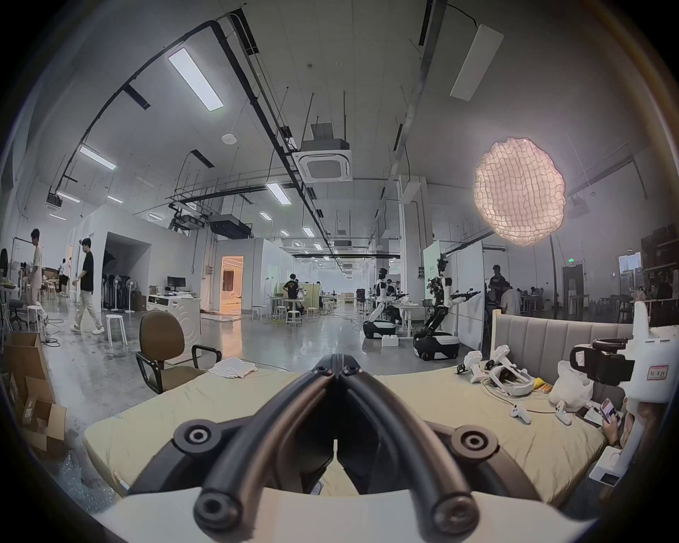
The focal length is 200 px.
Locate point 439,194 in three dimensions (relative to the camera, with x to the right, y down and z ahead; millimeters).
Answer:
(3983, -3114, 7060)

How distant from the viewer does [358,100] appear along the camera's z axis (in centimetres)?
342.7

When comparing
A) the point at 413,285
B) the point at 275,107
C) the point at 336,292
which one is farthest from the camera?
the point at 336,292

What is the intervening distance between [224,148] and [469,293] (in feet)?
23.054

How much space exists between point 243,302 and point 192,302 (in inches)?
204.27

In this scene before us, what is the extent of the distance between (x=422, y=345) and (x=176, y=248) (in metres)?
8.287

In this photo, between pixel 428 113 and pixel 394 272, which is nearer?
pixel 428 113

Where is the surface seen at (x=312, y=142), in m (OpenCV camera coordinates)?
(-0.468, -2.235, 2.984)

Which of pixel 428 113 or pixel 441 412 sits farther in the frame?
pixel 428 113

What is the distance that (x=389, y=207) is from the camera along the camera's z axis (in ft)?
25.739

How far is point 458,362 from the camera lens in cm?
231.0

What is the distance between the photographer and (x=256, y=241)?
7.247 m

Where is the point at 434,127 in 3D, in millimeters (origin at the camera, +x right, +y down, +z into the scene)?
(2485, -3801, 3973)

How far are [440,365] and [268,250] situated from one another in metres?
7.031

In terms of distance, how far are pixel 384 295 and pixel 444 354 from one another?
1922 millimetres

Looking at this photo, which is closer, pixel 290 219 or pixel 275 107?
pixel 275 107

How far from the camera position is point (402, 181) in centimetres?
633.7

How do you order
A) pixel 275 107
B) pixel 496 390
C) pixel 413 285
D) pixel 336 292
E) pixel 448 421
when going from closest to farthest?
pixel 448 421 → pixel 496 390 → pixel 275 107 → pixel 413 285 → pixel 336 292

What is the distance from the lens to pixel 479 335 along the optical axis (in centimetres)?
252.3

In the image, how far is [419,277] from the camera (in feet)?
20.067

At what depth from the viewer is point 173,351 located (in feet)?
3.576

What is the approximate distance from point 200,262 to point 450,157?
9.553 meters

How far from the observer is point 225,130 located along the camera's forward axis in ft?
12.733
